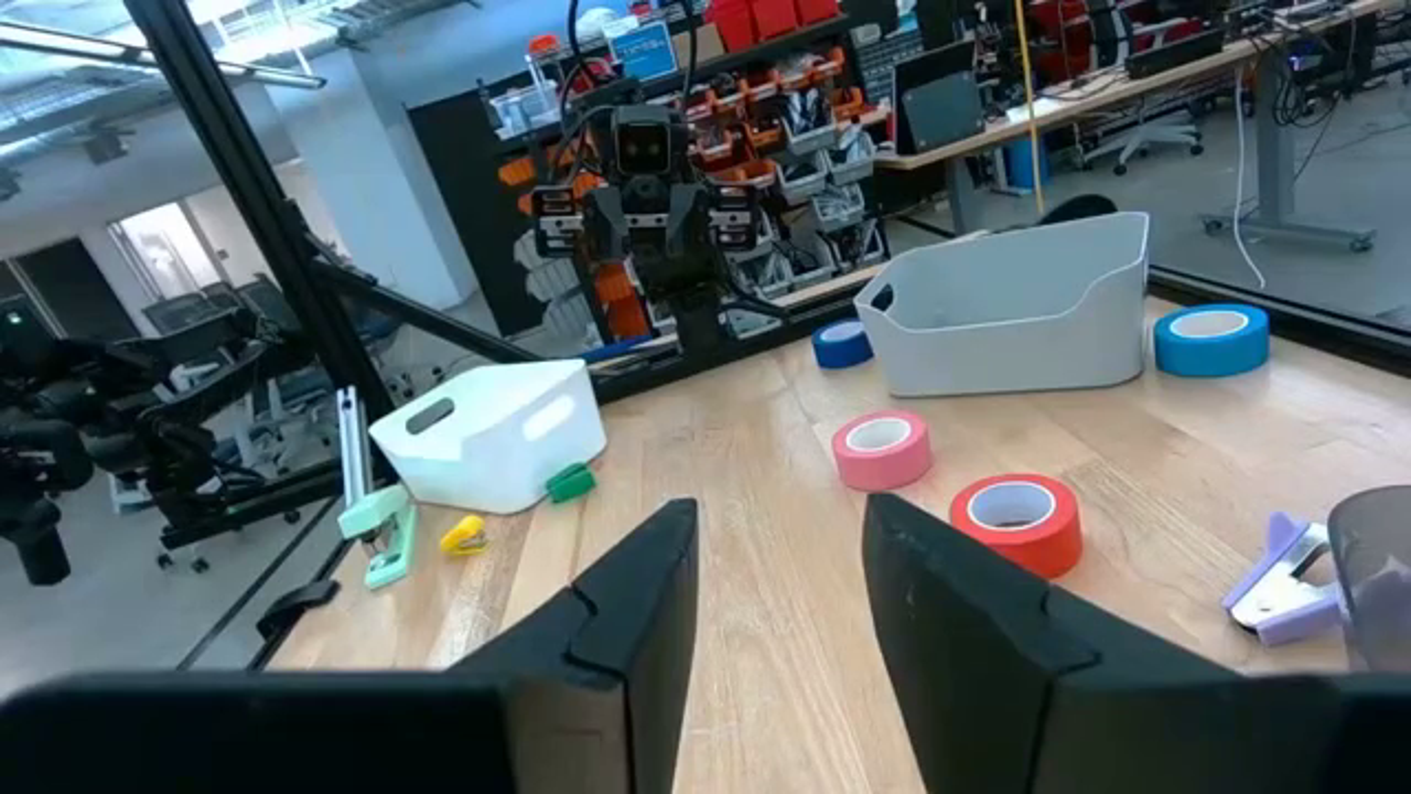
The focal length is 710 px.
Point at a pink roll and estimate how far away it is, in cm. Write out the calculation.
Pixel: (885, 440)
Opposite edges: (837, 459), (928, 443)
Size in the image = √((928 − 837)² + (459 − 443)²) = 92 px
True size ≈ 5.8 cm
Distance from the camera = focal length × true size / size in the image = 710 × 5.8 / 92 = 44.8 cm
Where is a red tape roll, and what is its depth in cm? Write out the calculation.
Pixel: (1017, 510)
Opposite edges: (972, 485), (1081, 548)
Size in the image = √((1081 − 972)² + (548 − 485)²) = 126 px
True size ≈ 6.0 cm
Distance from the camera = focal length × true size / size in the image = 710 × 6.0 / 126 = 33.8 cm
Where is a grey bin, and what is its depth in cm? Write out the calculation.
Pixel: (1037, 320)
Opposite edges: (868, 340), (1142, 294)
Size in the image = √((1142 − 868)² + (340 − 294)²) = 278 px
True size ≈ 18.2 cm
Distance from the camera = focal length × true size / size in the image = 710 × 18.2 / 278 = 46.5 cm
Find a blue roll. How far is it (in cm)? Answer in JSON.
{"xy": [1213, 338], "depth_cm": 43.8}
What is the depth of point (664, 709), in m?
0.077
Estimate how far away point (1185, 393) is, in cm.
44.0
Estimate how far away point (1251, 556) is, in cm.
30.9
